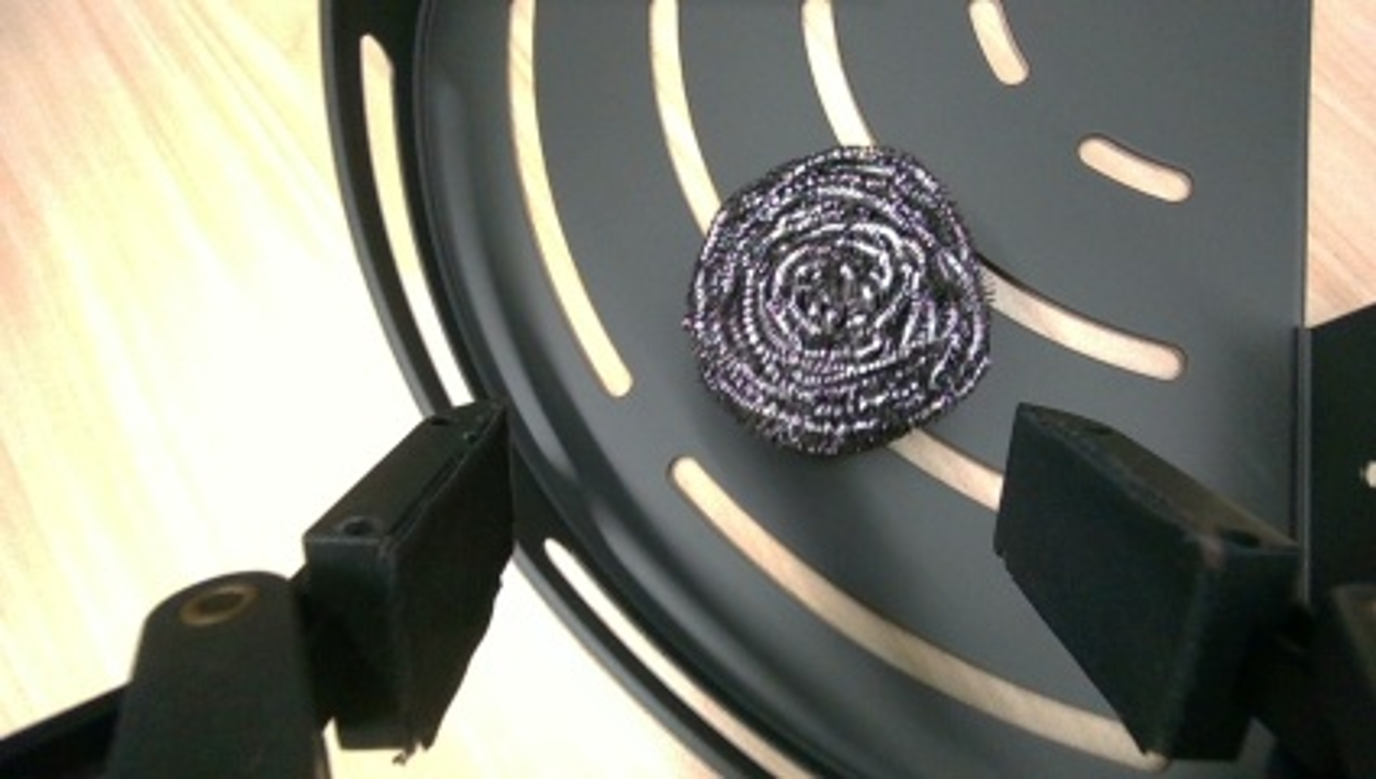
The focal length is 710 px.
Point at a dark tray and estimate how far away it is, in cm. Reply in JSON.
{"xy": [1231, 98], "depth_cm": 15.8}
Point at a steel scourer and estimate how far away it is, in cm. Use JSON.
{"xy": [838, 296], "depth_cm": 12.8}
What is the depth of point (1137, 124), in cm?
16.2
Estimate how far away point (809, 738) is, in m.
0.154
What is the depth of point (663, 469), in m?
0.170
